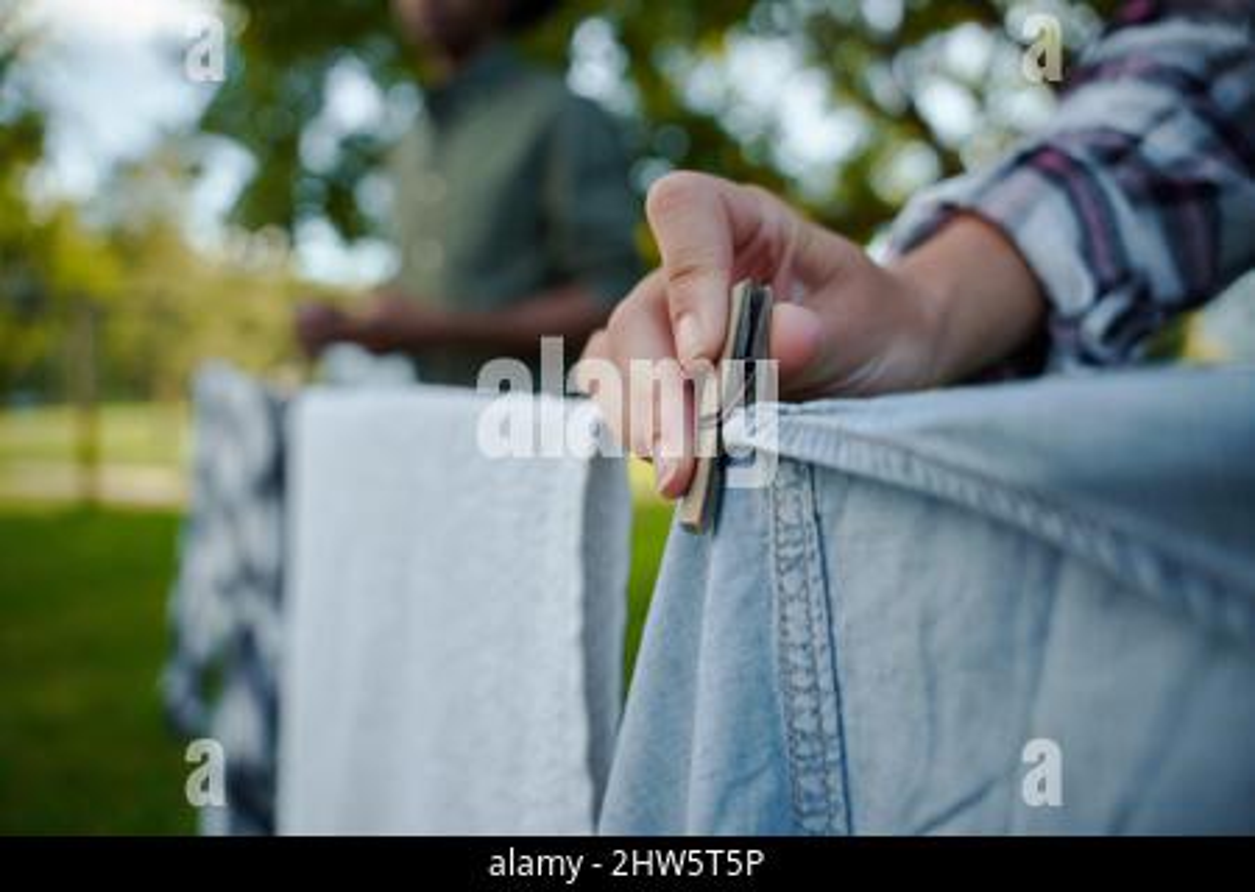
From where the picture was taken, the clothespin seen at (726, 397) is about 470 millimetres away.
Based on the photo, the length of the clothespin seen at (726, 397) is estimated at 72 millimetres.
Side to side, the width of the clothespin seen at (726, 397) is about 14 millimetres.
